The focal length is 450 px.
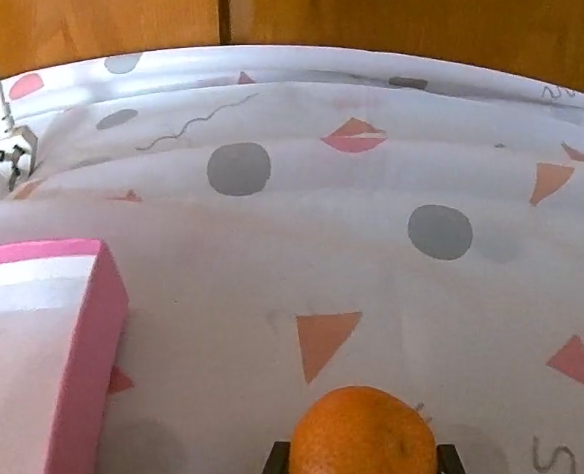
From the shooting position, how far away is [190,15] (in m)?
0.32

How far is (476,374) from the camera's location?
0.15 m

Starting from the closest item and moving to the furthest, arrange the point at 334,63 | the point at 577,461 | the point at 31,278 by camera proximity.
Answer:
the point at 577,461
the point at 31,278
the point at 334,63

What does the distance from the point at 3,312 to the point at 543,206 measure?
26.6cm

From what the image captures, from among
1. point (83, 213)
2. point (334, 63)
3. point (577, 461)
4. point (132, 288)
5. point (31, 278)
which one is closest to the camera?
point (577, 461)

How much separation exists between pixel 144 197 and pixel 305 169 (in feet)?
0.26

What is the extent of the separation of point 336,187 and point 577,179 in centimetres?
13.4

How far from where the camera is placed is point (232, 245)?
0.19 m

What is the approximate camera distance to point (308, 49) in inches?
12.55

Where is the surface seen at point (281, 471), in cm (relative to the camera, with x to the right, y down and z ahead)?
(-0.4, 5.2, 9.1)

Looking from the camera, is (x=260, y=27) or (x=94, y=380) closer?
(x=94, y=380)

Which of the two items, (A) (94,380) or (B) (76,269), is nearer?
(A) (94,380)

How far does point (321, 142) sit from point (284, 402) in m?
0.13

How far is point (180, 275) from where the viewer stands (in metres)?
0.18

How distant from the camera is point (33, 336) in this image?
0.486 ft

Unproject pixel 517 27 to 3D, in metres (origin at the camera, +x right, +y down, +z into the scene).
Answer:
(0.171, -0.184, 0.307)

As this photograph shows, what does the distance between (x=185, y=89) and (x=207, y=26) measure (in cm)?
6.1

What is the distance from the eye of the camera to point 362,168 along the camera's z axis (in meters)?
0.21

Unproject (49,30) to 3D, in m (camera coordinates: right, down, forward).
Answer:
(-0.212, -0.188, 0.317)

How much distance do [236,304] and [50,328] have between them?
0.07 meters

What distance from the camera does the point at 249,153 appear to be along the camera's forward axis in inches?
8.48

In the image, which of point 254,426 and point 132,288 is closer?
point 254,426

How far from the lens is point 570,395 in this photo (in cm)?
13.7
